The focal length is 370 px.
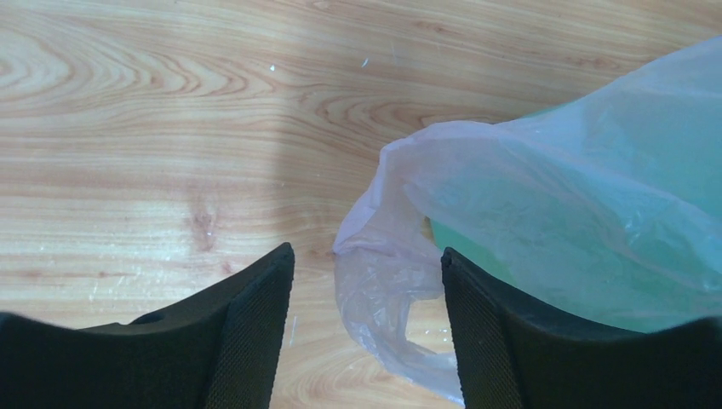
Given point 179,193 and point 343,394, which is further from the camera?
point 343,394

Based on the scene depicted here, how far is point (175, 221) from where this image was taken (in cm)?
24.1

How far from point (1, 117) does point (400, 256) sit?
26.1 centimetres

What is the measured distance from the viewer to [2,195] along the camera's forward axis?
0.712 ft

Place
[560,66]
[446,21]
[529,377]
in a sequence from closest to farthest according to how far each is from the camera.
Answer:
1. [529,377]
2. [446,21]
3. [560,66]

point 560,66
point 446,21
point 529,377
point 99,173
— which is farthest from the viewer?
point 560,66

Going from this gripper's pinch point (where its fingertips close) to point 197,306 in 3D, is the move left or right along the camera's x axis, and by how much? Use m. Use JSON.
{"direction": "left", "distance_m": 0.039}

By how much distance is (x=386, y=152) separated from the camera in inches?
10.59

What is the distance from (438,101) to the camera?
0.276 meters

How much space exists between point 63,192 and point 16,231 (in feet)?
0.115

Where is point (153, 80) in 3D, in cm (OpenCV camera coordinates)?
(-13.5, -8.1, 22.9)

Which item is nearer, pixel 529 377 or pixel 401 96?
pixel 529 377

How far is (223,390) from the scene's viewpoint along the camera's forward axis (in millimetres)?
80

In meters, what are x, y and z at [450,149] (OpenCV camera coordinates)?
(0.061, -0.043, 0.270)

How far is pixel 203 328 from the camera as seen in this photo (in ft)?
0.233

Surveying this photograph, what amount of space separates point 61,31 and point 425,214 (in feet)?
0.847

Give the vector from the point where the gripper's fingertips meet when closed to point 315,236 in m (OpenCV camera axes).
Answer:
(-0.037, 0.002, 0.115)

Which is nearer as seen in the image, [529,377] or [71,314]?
[529,377]

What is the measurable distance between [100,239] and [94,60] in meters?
0.110

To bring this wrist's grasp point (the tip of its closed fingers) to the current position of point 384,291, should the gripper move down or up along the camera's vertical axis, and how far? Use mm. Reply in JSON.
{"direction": "down", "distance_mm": 43}

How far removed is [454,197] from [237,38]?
0.186 metres

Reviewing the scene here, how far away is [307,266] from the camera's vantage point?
0.265 metres

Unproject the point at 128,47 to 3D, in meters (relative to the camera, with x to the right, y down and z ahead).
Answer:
(-0.147, -0.099, 0.224)

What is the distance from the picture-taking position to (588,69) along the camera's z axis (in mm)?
304

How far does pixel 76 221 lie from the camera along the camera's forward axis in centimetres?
22.7

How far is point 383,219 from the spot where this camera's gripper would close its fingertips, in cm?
12.2

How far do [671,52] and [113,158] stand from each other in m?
0.451
